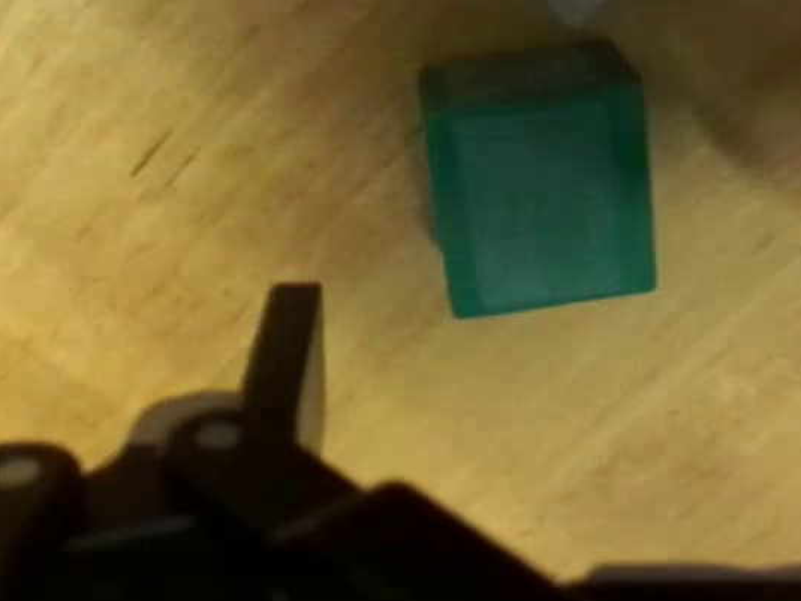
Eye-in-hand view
To grasp the green block seen at (545, 206), the gripper must open about 37 millimeters.
